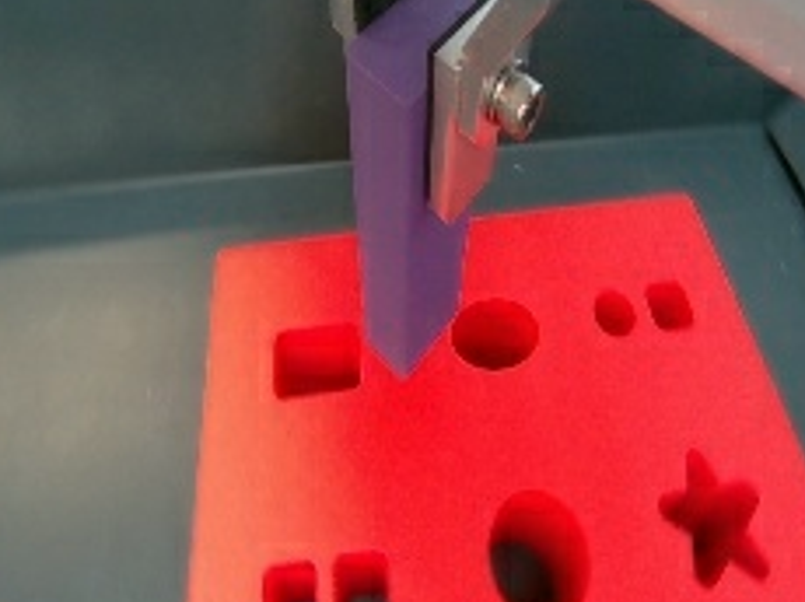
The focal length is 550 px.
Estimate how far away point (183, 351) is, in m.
0.286
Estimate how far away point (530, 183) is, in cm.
33.6
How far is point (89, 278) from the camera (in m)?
0.307
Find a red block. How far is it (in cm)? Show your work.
Location: (596, 488)
Edge pixels: (201, 453), (799, 453)
Size in pixels = 799 − 201 = 598 px
Physical size ≈ 22.8 cm
Distance from the camera = focal length × physical size / size in pixels = 550 × 22.8 / 598 = 21.0 cm
